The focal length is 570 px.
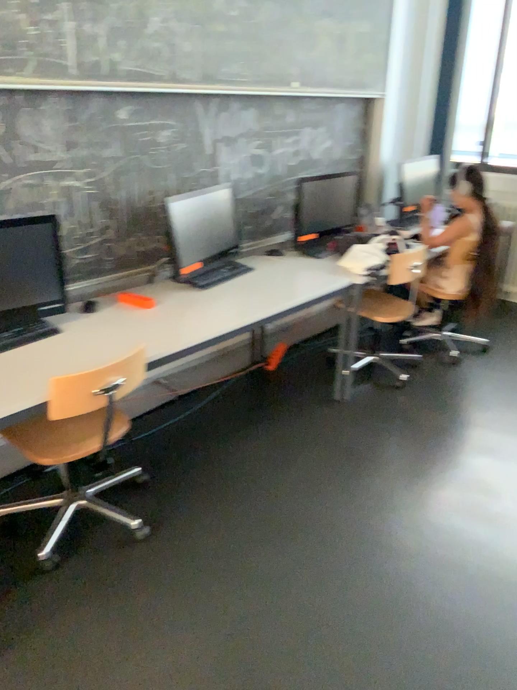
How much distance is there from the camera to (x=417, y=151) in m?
4.48

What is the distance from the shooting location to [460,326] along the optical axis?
4.09 metres

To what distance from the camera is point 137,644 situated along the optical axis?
1.79 metres

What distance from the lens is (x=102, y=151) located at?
8.41 feet

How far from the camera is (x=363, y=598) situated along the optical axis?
6.49 ft

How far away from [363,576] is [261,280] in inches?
59.2

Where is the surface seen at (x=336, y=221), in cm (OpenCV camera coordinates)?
(49, -72, 357)

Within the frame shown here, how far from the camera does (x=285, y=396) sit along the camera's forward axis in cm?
333

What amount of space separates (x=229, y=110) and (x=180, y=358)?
5.10ft

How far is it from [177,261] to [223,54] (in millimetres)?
1032

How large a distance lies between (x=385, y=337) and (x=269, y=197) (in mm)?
1131

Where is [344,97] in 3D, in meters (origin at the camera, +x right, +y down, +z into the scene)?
(0.56, -1.54, 3.68)

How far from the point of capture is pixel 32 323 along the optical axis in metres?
2.20

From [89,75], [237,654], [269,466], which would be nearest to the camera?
[237,654]

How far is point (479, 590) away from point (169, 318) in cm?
157

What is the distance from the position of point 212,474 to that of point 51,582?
0.83 m

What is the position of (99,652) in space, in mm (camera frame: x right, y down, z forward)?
(-486, 969, 1764)

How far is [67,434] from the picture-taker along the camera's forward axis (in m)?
2.12

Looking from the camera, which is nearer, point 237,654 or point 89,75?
point 237,654

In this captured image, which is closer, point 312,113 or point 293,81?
point 293,81

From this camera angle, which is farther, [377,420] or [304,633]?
[377,420]

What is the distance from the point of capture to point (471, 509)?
2426 millimetres

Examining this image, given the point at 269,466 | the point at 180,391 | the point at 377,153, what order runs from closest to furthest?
the point at 269,466 < the point at 180,391 < the point at 377,153
